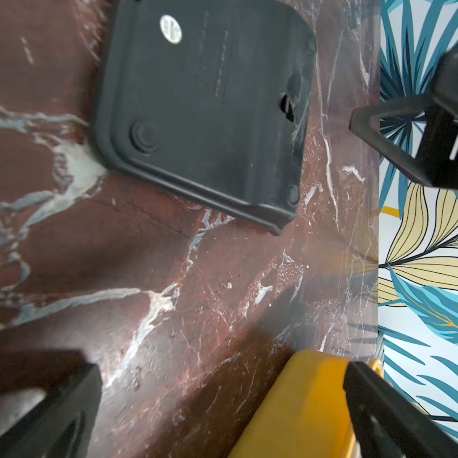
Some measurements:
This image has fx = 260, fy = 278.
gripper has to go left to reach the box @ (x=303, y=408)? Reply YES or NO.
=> NO
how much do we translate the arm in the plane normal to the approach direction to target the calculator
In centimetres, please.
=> Left 0.7 centimeters, up 8.2 centimeters
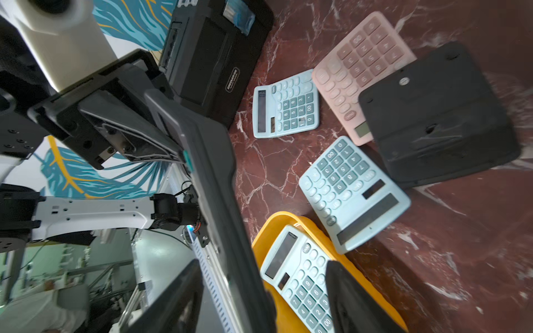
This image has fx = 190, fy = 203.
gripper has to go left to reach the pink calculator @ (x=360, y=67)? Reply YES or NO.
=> NO
